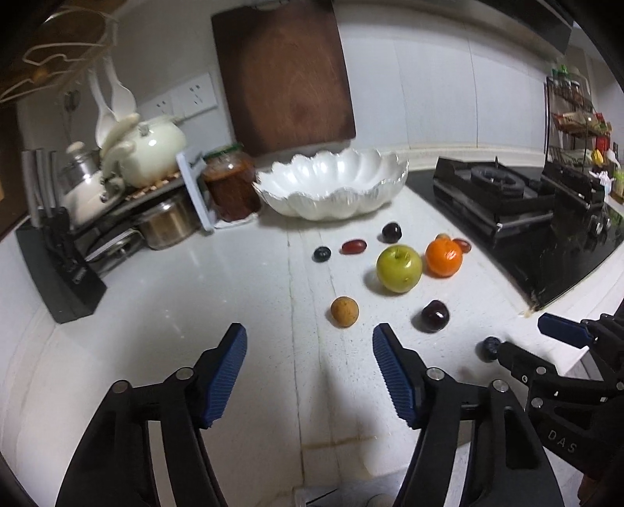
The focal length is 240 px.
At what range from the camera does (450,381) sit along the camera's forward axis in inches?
2.61

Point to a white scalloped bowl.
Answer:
(332, 183)

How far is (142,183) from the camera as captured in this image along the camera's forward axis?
1.224 ft

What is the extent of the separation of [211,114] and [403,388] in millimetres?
601

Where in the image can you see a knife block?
(59, 265)

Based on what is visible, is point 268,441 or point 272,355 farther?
point 272,355

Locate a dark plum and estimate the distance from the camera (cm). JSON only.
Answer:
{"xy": [435, 316], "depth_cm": 18.6}

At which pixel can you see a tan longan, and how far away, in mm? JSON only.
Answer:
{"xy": [344, 311], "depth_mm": 213}

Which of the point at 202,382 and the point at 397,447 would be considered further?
the point at 397,447

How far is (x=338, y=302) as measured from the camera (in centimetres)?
21.8

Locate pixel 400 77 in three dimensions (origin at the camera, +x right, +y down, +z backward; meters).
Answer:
(0.224, -0.461, -0.422)

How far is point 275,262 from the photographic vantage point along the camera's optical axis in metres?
0.327

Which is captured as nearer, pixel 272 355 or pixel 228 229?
pixel 272 355

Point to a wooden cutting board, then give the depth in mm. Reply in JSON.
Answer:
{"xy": [285, 74], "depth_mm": 391}

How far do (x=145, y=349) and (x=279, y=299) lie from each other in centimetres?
18.5

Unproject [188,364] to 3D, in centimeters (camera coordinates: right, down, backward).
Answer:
(-12.6, 10.4, -21.2)

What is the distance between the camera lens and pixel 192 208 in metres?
0.444

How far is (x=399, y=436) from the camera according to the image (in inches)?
5.17

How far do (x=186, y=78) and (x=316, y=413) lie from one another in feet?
2.141

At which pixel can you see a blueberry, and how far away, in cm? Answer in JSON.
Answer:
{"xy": [490, 348], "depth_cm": 15.3}

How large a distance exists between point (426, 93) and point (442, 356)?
618mm

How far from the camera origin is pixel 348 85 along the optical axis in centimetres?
41.4

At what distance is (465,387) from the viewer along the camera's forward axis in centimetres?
6.6
